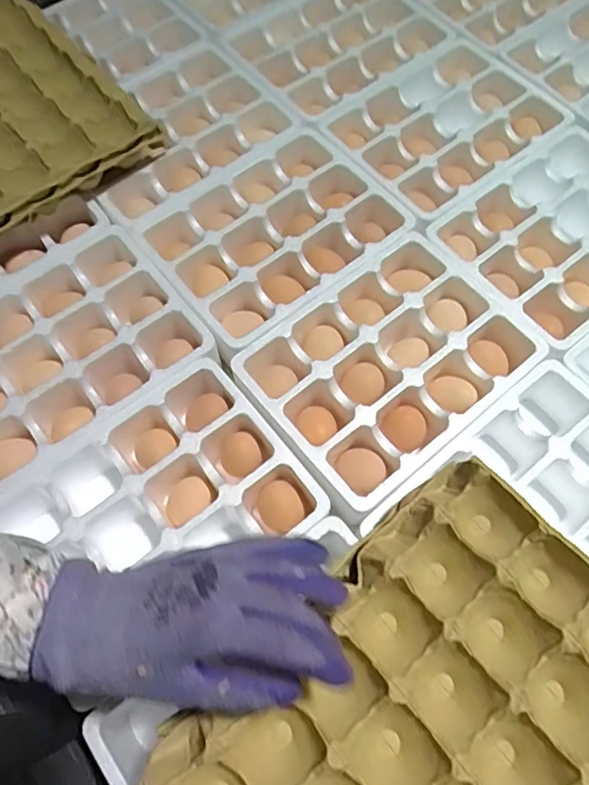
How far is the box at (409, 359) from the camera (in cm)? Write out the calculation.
Opposite edges: (304, 463), (505, 302)
Physical size ~ 25.1 cm
Apparent size = sqrt((505 - 304)**2 + (463 - 302)**2) = 258 px
Focal length ~ 540 px
Distance from the camera = focal length * physical size / apparent size = 540 * 25.1 / 258 = 52.5 cm
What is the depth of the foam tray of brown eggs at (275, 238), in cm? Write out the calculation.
Opposite edges: (196, 308), (377, 176)
Physical size ~ 24.2 cm
Apparent size = sqrt((377 - 196)**2 + (308 - 176)**2) = 224 px
Distance from the camera = focal length * physical size / apparent size = 540 * 24.2 / 224 = 58.3 cm
